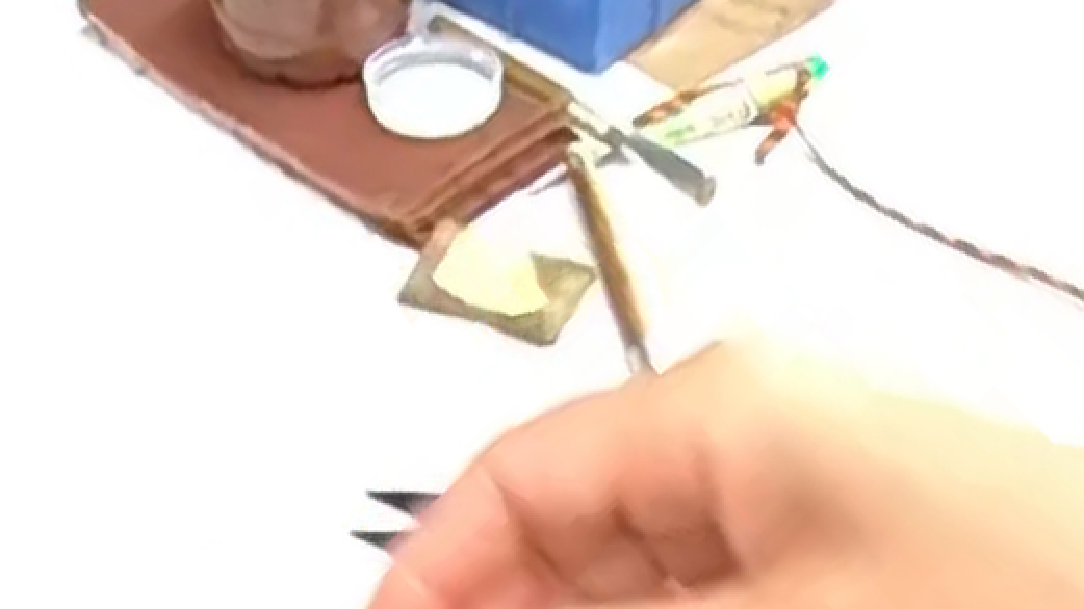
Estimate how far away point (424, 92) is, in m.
0.498
